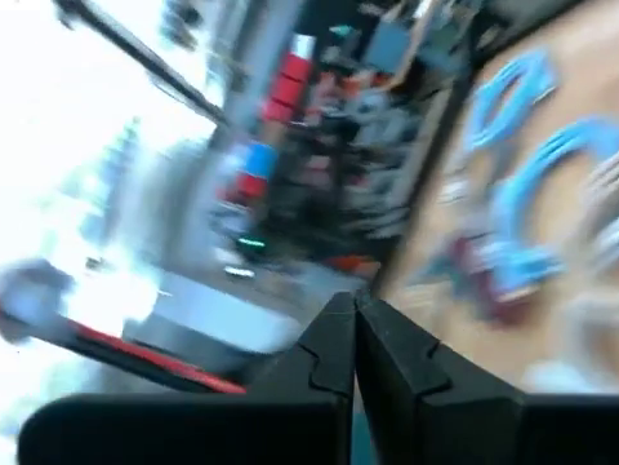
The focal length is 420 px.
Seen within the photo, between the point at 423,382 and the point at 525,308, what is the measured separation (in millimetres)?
339

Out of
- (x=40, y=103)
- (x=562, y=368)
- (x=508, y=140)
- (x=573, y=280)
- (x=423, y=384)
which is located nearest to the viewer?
(x=423, y=384)

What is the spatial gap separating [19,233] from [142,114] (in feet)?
4.48

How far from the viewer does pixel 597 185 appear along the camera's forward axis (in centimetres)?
32.1

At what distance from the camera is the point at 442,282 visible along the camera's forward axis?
52.9cm

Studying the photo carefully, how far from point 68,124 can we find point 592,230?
3872mm

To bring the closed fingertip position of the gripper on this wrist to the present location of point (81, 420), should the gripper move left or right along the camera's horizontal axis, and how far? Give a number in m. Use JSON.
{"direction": "left", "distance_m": 0.030}

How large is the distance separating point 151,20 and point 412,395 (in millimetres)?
4226

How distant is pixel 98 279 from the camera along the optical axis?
3647 mm

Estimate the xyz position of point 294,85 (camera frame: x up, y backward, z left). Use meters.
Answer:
(0.825, -2.364, 0.083)

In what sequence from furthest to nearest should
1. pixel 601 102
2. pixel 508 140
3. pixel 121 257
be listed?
pixel 121 257, pixel 508 140, pixel 601 102

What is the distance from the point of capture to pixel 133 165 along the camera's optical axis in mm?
3593

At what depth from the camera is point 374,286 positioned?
0.78 metres

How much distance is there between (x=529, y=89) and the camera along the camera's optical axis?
19.39 inches

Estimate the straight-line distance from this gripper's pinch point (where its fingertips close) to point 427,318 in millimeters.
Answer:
455

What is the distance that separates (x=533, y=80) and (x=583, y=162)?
184mm

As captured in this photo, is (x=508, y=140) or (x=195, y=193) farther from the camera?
(x=195, y=193)

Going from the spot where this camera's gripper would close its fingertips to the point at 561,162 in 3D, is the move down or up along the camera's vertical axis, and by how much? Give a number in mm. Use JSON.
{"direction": "up", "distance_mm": 84}

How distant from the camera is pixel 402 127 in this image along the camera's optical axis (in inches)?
92.36

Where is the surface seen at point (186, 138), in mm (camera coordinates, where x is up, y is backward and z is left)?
(816, -3659, 1075)

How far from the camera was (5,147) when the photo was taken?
2.89m

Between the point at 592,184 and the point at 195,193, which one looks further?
the point at 195,193

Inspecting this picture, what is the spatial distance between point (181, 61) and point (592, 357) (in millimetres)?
4080

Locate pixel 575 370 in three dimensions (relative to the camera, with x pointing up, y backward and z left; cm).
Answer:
(-9.0, -27.2, -17.5)

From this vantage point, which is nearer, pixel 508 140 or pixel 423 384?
pixel 423 384

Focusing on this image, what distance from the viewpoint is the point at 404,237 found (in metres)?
0.76

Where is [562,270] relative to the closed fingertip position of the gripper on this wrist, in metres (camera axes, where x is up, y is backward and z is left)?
(-0.010, -0.216, -0.188)
